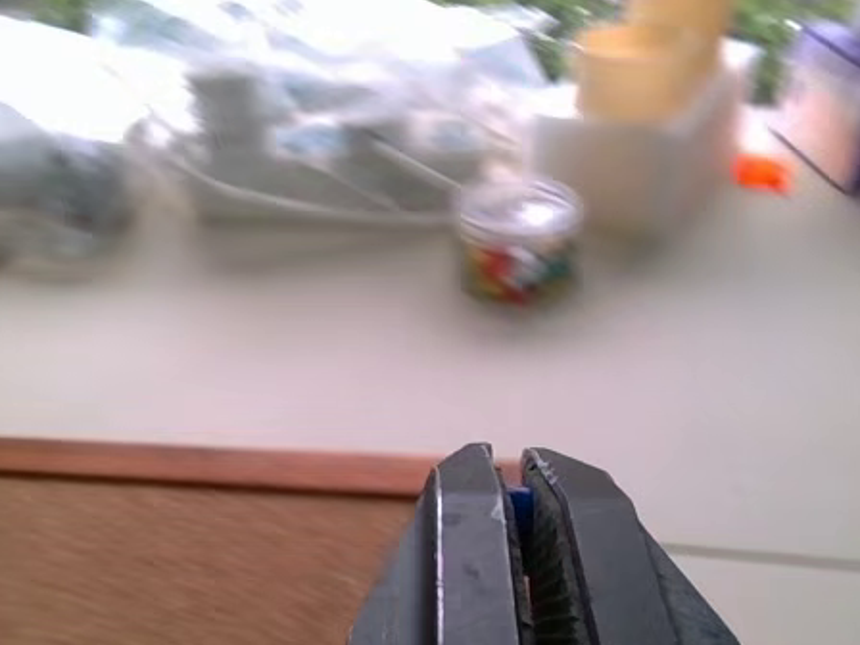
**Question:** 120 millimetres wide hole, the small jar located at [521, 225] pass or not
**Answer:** Yes.

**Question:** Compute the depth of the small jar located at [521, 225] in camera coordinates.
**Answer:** Around 33.5 centimetres.

